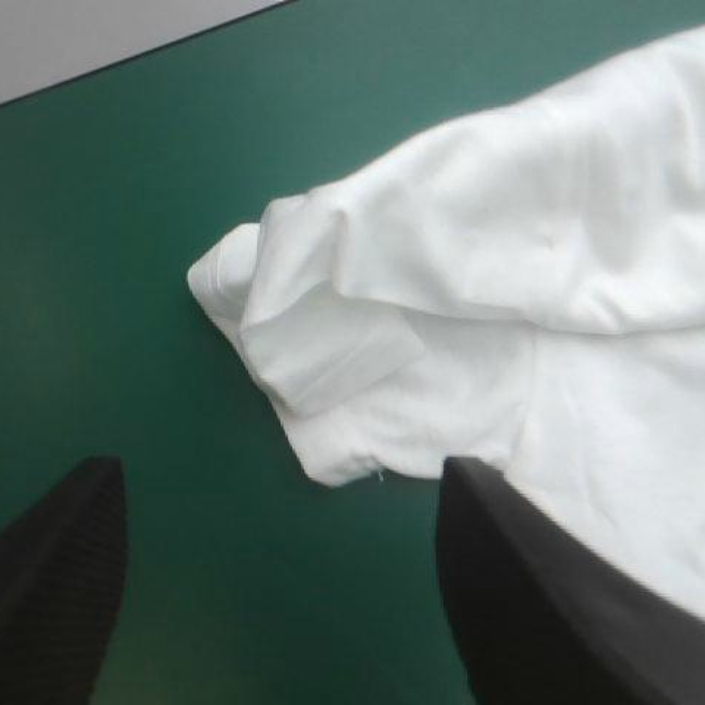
<question>The gripper must shift which way to line up with the sleeve at (329, 369), left or right? Return JSON.</question>
<answer>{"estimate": "right"}</answer>
<question>Estimate the distance from the camera to the sleeve at (329, 369). Give it in centimeters. A rough figure will do. Return JSON.</question>
<answer>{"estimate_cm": 25}</answer>
